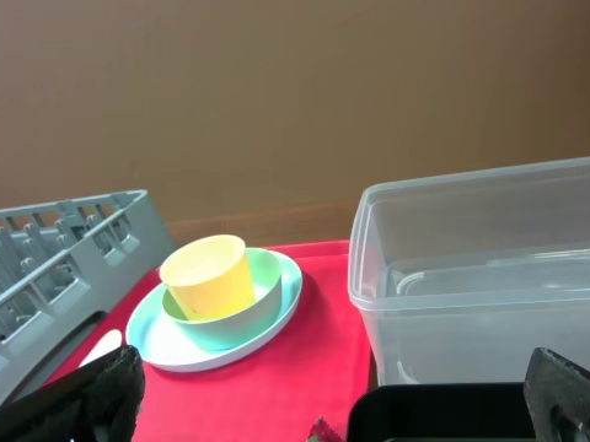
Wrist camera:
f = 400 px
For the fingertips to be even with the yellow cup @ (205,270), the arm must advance 0.219 metres.
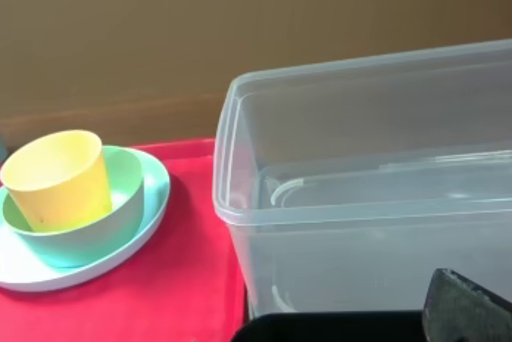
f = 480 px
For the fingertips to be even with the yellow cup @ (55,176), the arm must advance 0.229 metres.
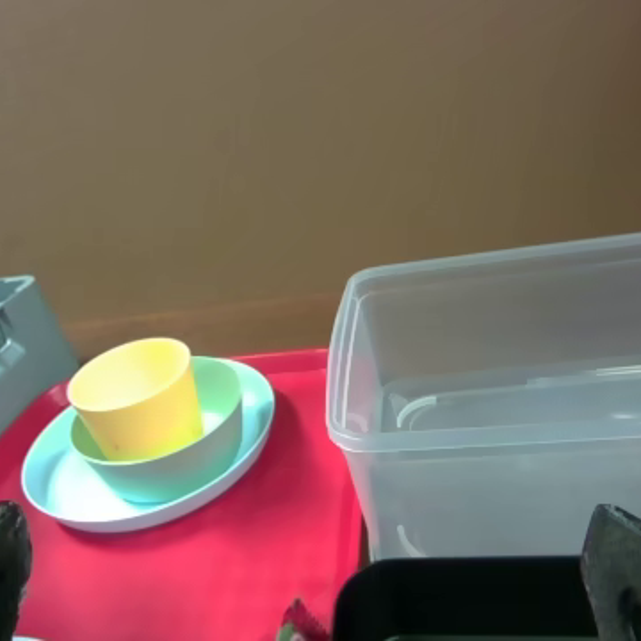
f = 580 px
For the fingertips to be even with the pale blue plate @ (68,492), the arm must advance 0.238 metres.
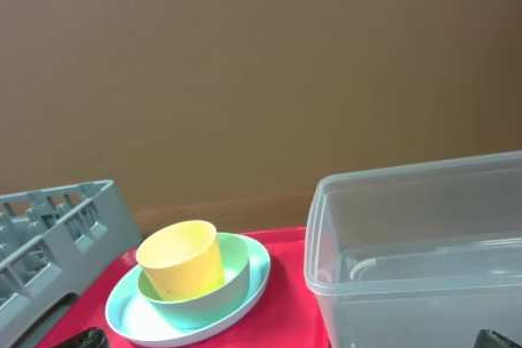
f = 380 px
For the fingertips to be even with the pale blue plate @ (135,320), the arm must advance 0.240 metres.
